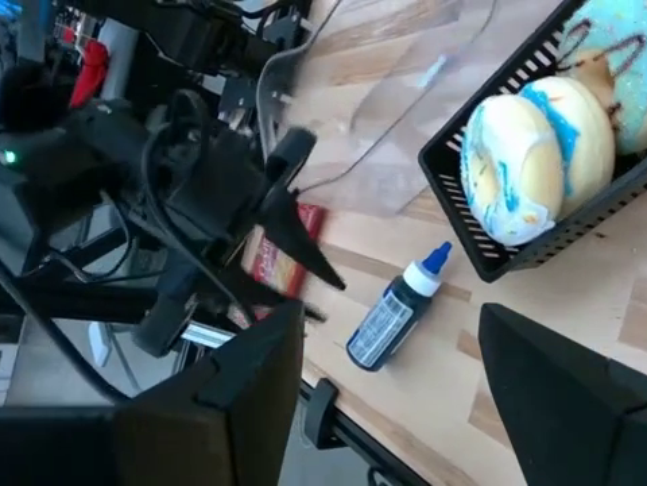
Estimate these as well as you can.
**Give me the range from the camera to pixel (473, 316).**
31.2 cm

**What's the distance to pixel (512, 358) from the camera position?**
8.4 cm

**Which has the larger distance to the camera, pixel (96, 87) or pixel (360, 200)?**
pixel (96, 87)

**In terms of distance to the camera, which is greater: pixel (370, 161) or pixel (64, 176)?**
pixel (370, 161)

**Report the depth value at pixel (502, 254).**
25.3 cm

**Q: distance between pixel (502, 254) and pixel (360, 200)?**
20.8 cm

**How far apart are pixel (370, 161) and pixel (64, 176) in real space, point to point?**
28.3 cm

